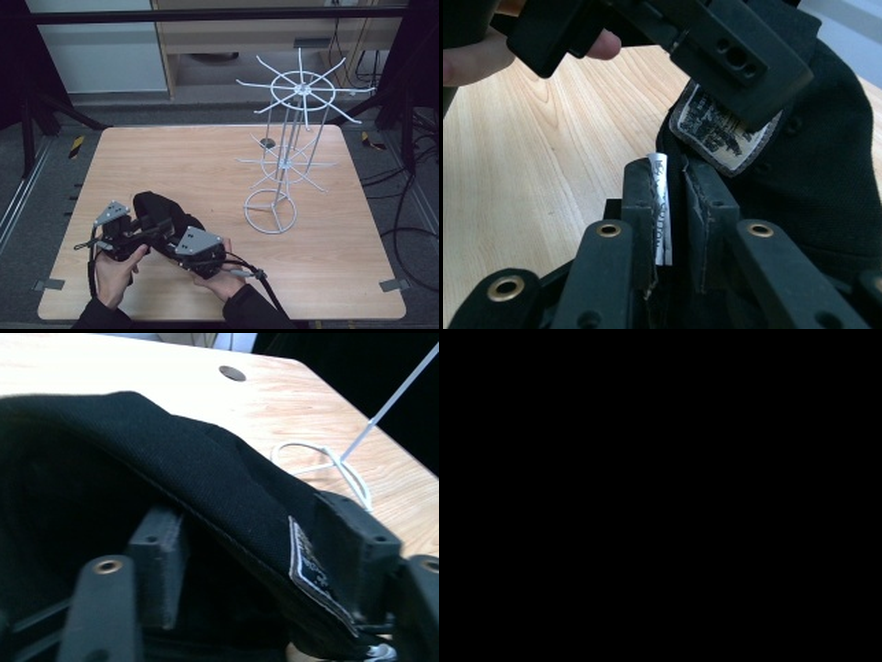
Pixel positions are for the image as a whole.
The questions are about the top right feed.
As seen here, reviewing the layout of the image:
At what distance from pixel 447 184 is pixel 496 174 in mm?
32

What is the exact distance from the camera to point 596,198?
22.1 cm

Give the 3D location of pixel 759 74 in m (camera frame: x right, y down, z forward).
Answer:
(0.022, -0.020, 0.069)

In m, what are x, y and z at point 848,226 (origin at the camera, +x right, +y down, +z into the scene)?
(0.069, 0.023, 0.116)

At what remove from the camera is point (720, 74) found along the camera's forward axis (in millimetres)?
71

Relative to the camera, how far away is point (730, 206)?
7.6 centimetres

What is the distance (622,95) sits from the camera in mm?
320

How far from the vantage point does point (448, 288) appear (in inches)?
6.17

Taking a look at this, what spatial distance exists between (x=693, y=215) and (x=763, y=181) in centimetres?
5.4

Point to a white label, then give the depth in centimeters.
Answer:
(661,206), 8.8 centimeters

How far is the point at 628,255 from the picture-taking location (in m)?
0.060

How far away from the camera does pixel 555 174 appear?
22.8 cm

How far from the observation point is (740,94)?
0.235 ft

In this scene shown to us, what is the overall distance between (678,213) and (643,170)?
0.018 metres

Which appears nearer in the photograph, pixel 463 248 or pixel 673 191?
pixel 673 191

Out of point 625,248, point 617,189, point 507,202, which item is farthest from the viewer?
point 617,189

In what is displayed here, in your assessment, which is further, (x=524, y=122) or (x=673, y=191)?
(x=524, y=122)
